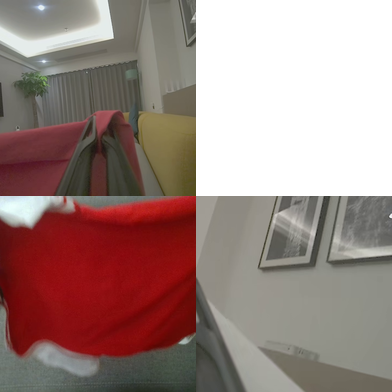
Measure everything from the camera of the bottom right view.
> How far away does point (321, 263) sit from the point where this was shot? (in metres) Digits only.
1.70
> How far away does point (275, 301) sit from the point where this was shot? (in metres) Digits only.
1.84
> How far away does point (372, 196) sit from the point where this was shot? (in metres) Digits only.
1.59
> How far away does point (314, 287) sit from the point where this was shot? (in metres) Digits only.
1.69
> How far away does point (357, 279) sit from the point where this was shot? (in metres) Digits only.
1.53
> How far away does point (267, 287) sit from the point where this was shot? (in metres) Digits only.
1.93
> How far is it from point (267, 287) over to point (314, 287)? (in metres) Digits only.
0.34
